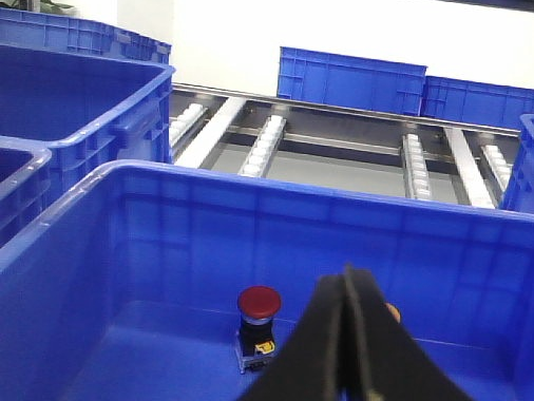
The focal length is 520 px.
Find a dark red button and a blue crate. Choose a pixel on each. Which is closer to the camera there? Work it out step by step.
Dark red button: pixel (259, 302), depth: about 46.5 cm
Blue crate: pixel (125, 110), depth: about 61.4 cm
Comparison: 46.5 < 61.4
Closer: dark red button
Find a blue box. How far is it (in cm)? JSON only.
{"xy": [59, 33], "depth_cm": 148.7}
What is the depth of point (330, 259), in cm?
51.2
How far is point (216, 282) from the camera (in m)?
0.53
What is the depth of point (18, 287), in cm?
35.6
